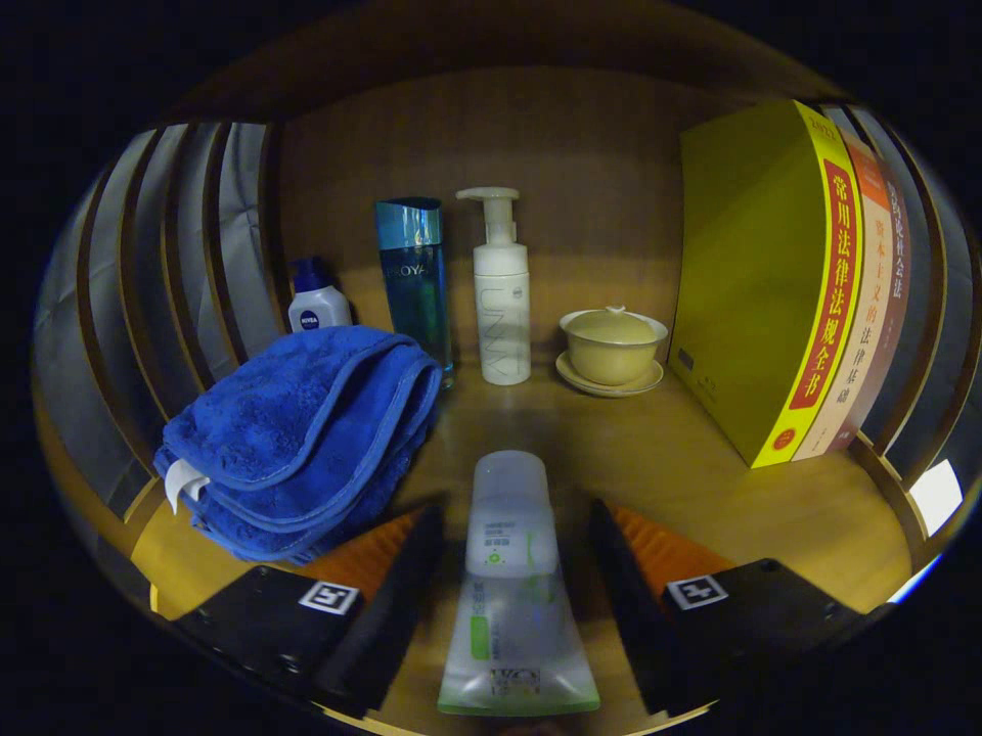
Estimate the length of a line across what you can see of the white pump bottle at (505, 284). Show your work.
Actual size: about 4.3 cm
Edge pixels: (475, 289), (529, 281)
Size in the image = sqrt((529 - 475)^2 + (289 - 281)^2) = 55 px
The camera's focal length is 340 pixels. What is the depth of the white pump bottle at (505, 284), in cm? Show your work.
Distance = focal length * actual size / size in the image = 340 * 4.3 / 55 = 26.6 cm
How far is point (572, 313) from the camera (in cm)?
28.6
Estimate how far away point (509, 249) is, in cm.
23.7
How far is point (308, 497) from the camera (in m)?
0.116
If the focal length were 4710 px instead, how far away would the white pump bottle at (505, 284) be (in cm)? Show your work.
Distance = focal length * actual size / size in the image = 4710 * 4.3 / 55 = 368.2 cm
